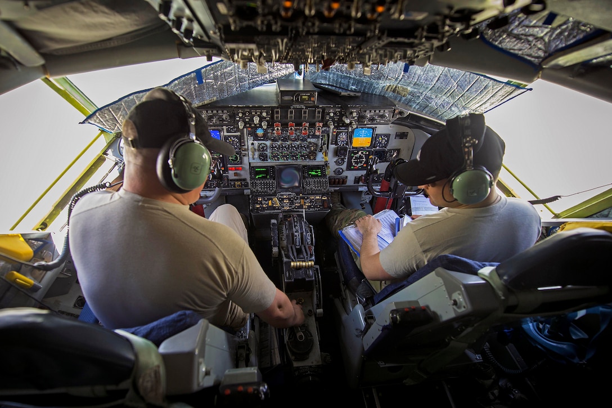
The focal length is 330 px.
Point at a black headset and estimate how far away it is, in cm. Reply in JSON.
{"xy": [183, 158], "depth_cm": 84.6}
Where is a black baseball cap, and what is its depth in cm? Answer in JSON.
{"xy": [167, 122], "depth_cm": 88.1}
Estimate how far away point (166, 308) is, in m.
0.806
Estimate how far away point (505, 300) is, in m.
0.792
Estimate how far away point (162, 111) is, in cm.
88.0
